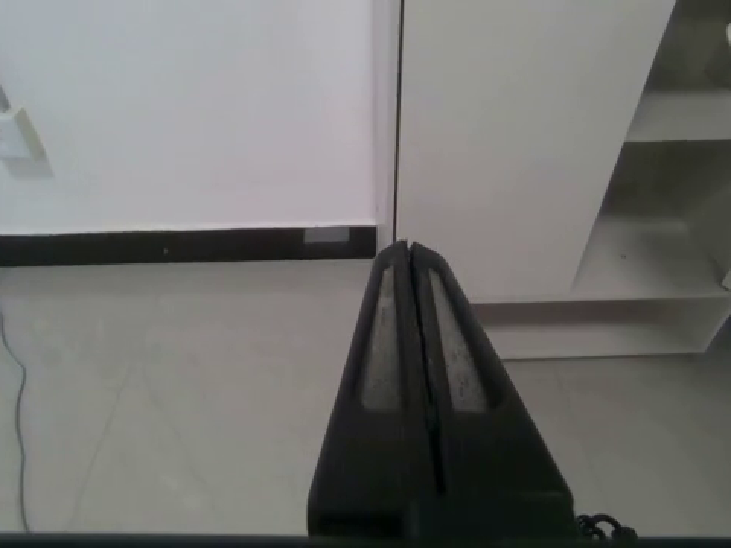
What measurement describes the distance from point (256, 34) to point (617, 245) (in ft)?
2.226

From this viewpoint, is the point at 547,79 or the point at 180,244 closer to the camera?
the point at 547,79

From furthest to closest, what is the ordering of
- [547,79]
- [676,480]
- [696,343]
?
[696,343], [676,480], [547,79]

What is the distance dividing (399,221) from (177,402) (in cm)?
47.0

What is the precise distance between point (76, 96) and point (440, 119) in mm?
620

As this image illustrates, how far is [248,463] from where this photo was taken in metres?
0.724

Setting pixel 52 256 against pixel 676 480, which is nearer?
pixel 676 480

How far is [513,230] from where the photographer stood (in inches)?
26.10

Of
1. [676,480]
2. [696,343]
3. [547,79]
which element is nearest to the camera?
[547,79]

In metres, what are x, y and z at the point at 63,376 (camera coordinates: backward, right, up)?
(-0.827, -0.510, -0.174)

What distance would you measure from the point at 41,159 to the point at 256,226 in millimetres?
387

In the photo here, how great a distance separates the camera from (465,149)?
1.908ft

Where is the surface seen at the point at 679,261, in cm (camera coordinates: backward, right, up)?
(-80.5, 51.6, 2.1)

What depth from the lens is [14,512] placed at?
672mm

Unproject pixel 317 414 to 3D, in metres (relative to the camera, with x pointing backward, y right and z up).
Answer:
(-0.778, -0.076, -0.222)

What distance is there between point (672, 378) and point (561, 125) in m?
0.536

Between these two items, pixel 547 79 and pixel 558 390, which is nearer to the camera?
pixel 547 79

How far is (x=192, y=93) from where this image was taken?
815 millimetres

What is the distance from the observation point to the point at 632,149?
0.894 metres

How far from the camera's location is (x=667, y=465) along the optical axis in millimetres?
727

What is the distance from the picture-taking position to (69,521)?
25.82 inches

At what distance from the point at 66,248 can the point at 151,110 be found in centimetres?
35.9

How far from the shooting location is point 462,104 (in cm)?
54.6
